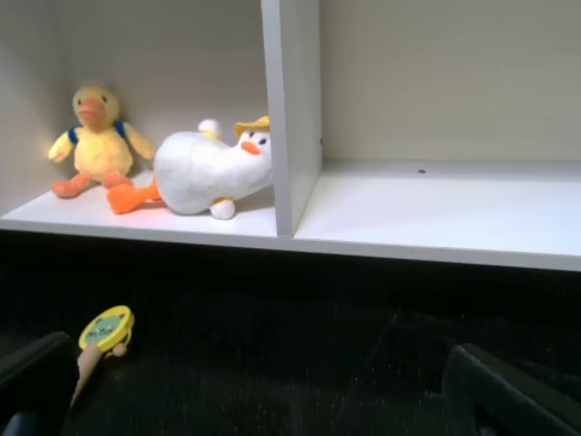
* **estimated depth of the spot at pixel 121,155 (centimetres):** 45.7
* **the spot at pixel 513,32 camera distance (centimetres):** 39.9
* **3D dist the spot at pixel 97,403 to the spot at pixel 527,198 (centimetres):** 40.2
